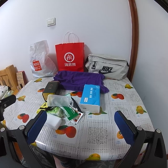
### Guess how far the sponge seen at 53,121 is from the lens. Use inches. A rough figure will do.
11 in

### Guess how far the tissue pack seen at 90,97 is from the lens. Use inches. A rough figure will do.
14 in

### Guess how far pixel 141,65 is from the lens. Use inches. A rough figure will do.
23 in

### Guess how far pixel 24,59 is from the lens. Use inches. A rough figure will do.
29 in

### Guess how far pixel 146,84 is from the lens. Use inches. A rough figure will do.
21 in

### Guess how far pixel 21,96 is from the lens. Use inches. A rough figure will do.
17 in

